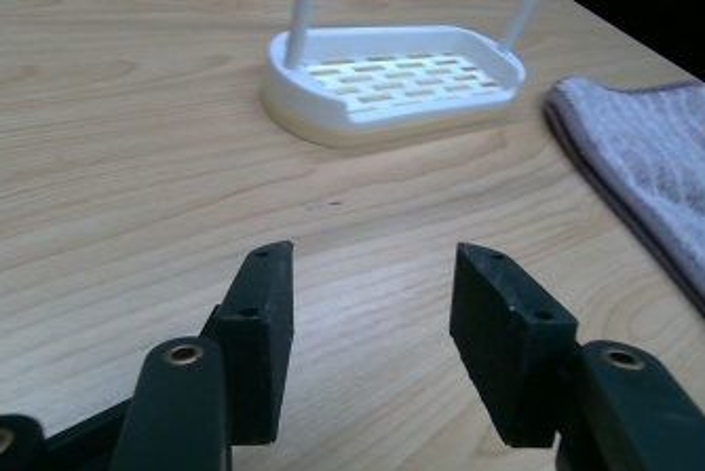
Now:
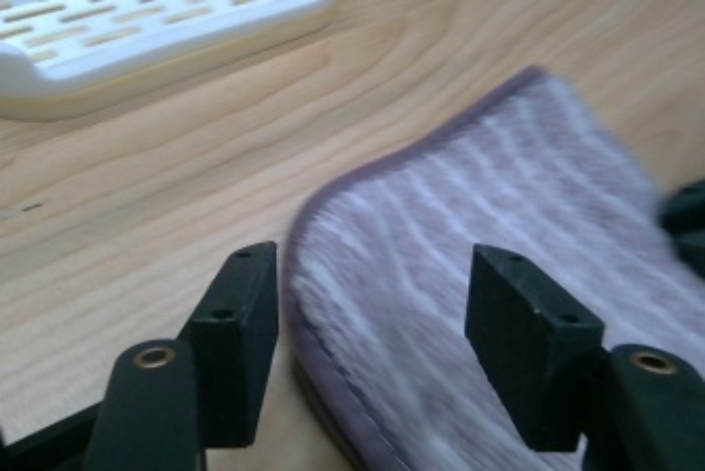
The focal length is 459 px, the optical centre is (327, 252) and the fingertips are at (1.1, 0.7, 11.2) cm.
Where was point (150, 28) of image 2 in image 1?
[398, 97]
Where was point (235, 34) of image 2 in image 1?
[453, 113]
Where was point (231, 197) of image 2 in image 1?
[460, 225]
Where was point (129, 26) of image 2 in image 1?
[383, 93]
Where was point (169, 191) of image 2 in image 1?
[419, 212]
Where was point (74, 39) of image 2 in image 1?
[352, 95]
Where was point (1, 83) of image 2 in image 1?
[322, 117]
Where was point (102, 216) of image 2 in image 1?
[380, 219]
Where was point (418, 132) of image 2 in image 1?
[576, 207]
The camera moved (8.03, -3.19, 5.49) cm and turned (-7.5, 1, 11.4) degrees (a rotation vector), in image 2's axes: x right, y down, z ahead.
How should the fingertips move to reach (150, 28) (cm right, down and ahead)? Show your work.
Match in image 1: (398, 97)
Lens distortion: small
With the camera's turn undone = (398, 97) rotated by (7.5, -1, -11.4) degrees = (354, 16)
Shift in x = 354 − 150 = 204 px
Pixels from centre = 354 − 327 = 27 px
Depth = (focal length × move right − pixels from centre × move ahead) ÷ shift = (459 × 8.03 − 27 × 5.49) ÷ 204 = (3685.77 − 148.23) ÷ 204 = 3537.54 ÷ 204 = 17.3 cm
Right of the camera = (x − centre x) × depth ÷ focal length = (150 − 327) × 17.3 ÷ 459 = -6.7 cm
Down from the camera = (y − centre y) × depth ÷ focal length = (28 − 252) × 17.3 ÷ 459 = -8.4 cm
From the fingertips = (right, down, depth) − fingertips = (-6.7, -8.4, 17.3) − (1.1, 0.7, 11.2) = (-7.8, -9.1, 6.1) cm
Would the fingertips close on that exact spot? no
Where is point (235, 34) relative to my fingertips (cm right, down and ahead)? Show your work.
Match in image 1: (453, 113)
Lens distortion: small
With the camera's turn undone = (453, 113) rotated by (7.5, -1, -11.4) degrees = (413, 22)
Shift in x = 413 − 235 = 178 px
Pixels from centre = 413 − 327 = 86 px
Depth = (focal length × move right − pixels from centre × move ahead) ÷ shift = (459 × 8.03 − 86 × 5.49) ÷ 178 = (3685.77 − 472.14) ÷ 178 = 3213.63 ÷ 178 = 18.1 cm
Right of the camera = (x − centre x) × depth ÷ focal length = (235 − 327) × 18.1 ÷ 459 = -3.6 cm
Down from the camera = (y − centre y) × depth ÷ focal length = (34 − 252) × 18.1 ÷ 459 = -8.6 cm
From the fingertips = (right, down, depth) − fingertips = (-3.6, -8.6, 18.1) − (1.1, 0.7, 11.2) = (-4.7, -9.3, 6.9) cm
Would the fingertips close on that exact spot? no
